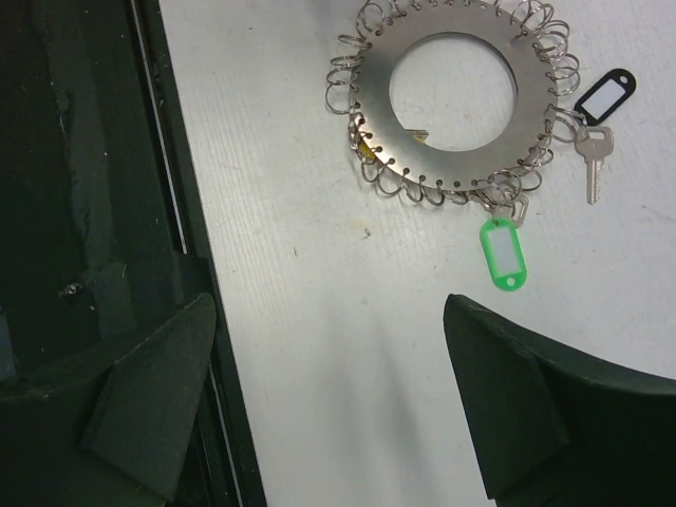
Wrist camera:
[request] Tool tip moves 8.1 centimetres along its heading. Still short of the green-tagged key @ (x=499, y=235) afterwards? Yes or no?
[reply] Yes
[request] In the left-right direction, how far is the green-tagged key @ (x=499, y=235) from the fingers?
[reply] Right 11.1 centimetres
